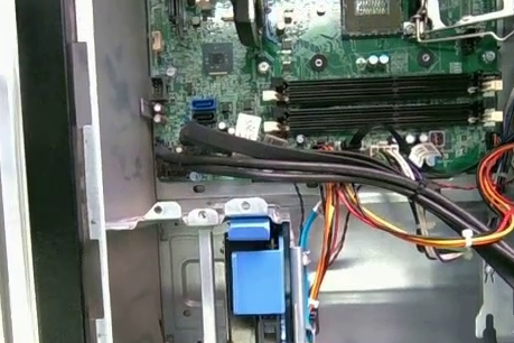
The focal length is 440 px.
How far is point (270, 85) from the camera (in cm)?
29.8
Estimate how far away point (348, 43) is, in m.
0.311
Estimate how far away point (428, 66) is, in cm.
30.9
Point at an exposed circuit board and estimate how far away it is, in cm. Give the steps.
Location: (337, 3)
Edges: (151, 57), (496, 57)
Apparent size = 496 − 151 = 345 px
Physical size ≈ 24.2 cm
Distance = focal length × physical size ÷ apparent size = 440 × 24.2 ÷ 345 = 30.9 cm
